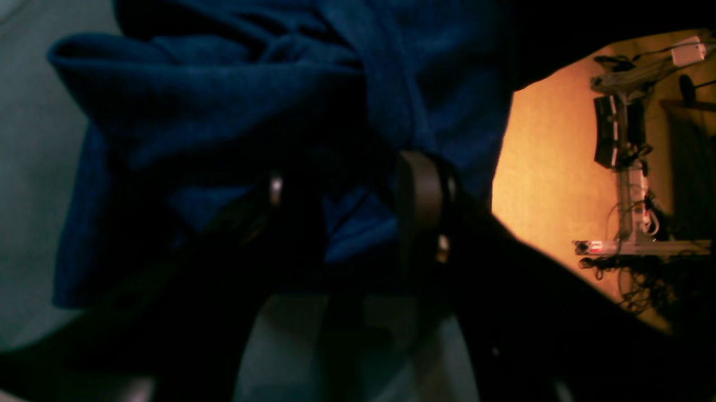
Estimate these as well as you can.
Depth of point (541,92) from the viewer? -> 141cm
Depth of point (643,273) from the viewer? -> 142cm
Depth of point (448,326) from the viewer? -> 19cm
Depth of point (22,187) from the viewer? -> 12cm
Depth of point (557,101) from the viewer? -> 145cm
Depth of point (683,142) from the viewer? -> 180cm
So how far is point (323,300) from point (448,326)? -> 8cm
